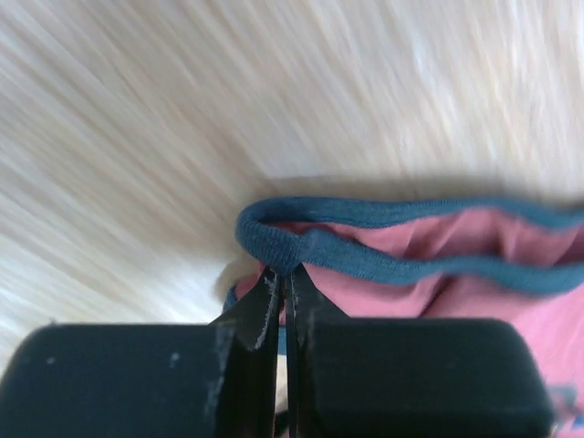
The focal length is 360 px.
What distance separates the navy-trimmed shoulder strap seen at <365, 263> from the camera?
It's 0.158 m away.

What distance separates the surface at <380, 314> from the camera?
It's 0.178 m away.

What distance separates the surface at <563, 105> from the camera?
It's 0.161 m away.

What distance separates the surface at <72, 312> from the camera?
It's 0.137 m away.

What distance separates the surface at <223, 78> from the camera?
It's 0.115 m away.

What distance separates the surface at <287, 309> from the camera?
It's 0.094 m away.

